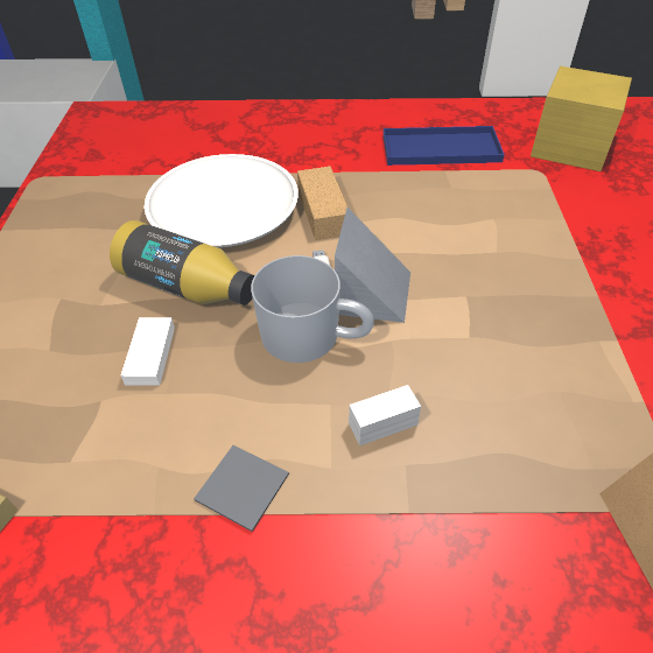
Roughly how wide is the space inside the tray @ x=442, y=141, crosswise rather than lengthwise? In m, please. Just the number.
0.067
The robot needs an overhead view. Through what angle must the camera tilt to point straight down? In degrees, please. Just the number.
42
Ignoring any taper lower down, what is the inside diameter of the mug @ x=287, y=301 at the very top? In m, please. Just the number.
0.073
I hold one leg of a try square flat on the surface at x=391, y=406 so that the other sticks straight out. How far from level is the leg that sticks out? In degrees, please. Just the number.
90
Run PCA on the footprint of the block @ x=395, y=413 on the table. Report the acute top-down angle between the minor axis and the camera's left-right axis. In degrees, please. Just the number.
70
